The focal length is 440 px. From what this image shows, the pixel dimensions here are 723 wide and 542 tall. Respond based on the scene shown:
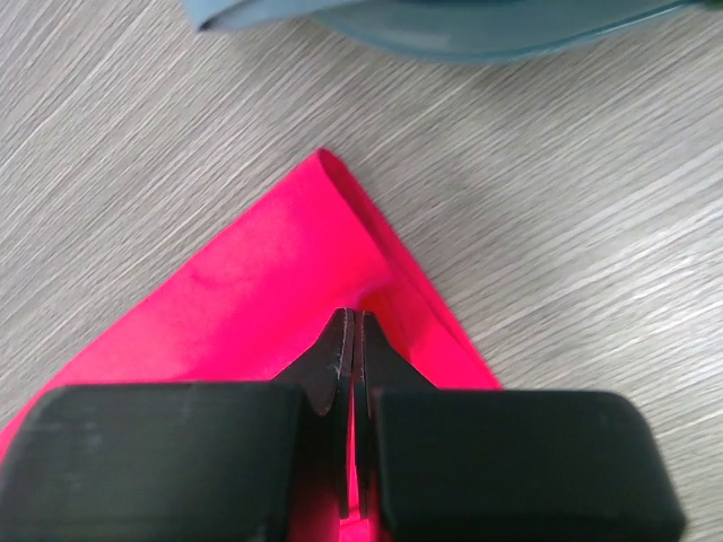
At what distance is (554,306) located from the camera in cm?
17.3

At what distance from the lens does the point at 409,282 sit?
0.186 m

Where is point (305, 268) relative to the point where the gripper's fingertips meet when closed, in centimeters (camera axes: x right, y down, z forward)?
(-2.3, -1.9, 4.7)

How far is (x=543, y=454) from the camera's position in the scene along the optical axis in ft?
0.105

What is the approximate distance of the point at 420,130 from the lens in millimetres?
182

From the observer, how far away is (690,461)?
163 millimetres

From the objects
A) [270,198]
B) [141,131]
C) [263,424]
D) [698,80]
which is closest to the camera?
[263,424]

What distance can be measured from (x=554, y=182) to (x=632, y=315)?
5.8 centimetres

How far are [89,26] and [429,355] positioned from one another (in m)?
0.241

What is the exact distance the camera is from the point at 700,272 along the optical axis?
0.156m

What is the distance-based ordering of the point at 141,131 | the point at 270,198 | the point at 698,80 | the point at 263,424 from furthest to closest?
the point at 141,131 → the point at 270,198 → the point at 698,80 → the point at 263,424

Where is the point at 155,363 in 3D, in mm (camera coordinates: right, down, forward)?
(-110, 49, 232)

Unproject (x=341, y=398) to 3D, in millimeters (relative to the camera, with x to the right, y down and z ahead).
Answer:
(-4, 23, 80)

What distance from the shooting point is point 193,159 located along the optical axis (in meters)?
0.217

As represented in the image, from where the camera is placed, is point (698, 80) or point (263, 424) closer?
point (263, 424)

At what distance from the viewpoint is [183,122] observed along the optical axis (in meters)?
0.217

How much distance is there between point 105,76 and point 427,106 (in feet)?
0.564

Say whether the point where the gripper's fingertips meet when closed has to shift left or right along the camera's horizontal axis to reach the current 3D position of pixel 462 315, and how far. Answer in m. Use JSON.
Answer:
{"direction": "right", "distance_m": 0.044}

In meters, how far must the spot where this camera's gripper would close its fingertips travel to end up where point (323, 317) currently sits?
0.053

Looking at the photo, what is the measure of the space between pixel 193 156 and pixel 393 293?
120 mm

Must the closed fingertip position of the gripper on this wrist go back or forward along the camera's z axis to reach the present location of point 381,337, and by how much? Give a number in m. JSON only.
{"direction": "back", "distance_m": 0.031}

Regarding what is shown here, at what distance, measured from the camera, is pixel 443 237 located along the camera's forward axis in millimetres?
183

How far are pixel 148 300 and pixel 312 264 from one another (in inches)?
3.81

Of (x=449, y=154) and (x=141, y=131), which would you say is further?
(x=141, y=131)

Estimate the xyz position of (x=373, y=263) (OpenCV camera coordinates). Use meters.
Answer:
(0.004, -0.003, 0.187)

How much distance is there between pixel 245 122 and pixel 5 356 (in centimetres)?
22.3
